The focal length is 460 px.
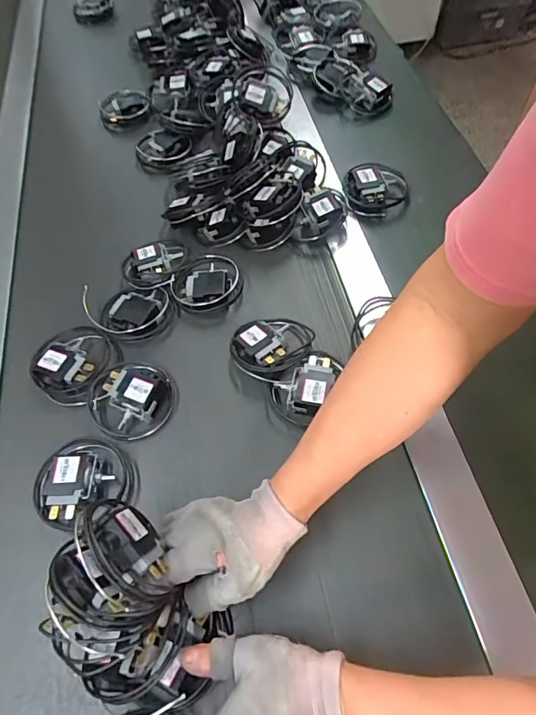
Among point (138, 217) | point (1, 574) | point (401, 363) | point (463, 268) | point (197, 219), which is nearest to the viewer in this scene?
point (463, 268)

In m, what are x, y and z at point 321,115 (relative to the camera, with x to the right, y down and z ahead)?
(0.087, -0.394, 0.745)

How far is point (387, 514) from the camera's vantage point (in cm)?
42.0

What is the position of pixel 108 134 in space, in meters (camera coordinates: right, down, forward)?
(-0.268, -0.374, 0.764)

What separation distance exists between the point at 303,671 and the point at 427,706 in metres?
0.079

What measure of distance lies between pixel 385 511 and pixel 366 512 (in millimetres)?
17

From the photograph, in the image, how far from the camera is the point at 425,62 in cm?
221.8

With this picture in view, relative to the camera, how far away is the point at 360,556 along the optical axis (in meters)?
0.414

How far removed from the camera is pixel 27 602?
382 mm

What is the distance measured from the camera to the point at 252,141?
1.995 feet

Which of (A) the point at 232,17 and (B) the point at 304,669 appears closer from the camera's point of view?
(B) the point at 304,669

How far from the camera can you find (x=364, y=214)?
1.934 ft

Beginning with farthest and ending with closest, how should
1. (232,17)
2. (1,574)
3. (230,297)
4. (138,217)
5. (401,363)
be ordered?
(138,217)
(232,17)
(230,297)
(1,574)
(401,363)

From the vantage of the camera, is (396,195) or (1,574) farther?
(396,195)

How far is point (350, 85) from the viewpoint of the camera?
72.1 centimetres

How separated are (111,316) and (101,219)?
60.0cm

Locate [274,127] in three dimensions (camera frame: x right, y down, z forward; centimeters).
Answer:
(0.9, -33.0, 65.7)

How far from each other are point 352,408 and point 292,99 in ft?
1.703

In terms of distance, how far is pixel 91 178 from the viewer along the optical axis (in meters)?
0.883

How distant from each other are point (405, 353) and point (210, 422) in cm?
23.1

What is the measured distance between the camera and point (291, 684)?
0.299 meters

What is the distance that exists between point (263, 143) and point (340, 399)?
0.449m

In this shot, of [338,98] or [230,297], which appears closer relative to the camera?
[230,297]
